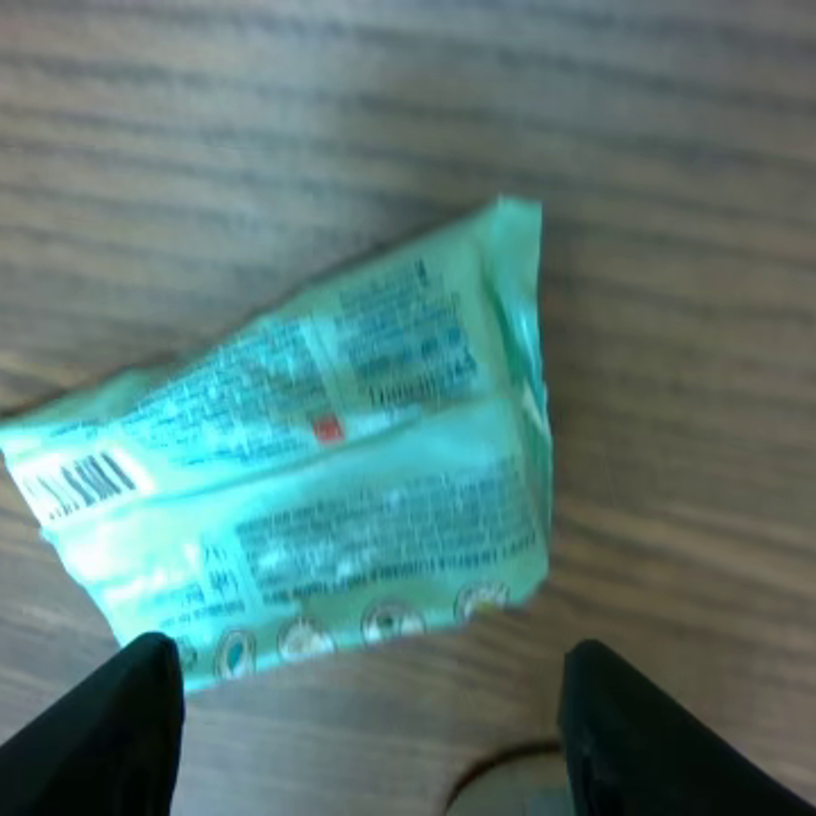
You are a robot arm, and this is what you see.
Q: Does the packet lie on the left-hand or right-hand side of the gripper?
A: Left.
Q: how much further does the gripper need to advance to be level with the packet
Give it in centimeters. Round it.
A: 5 cm.
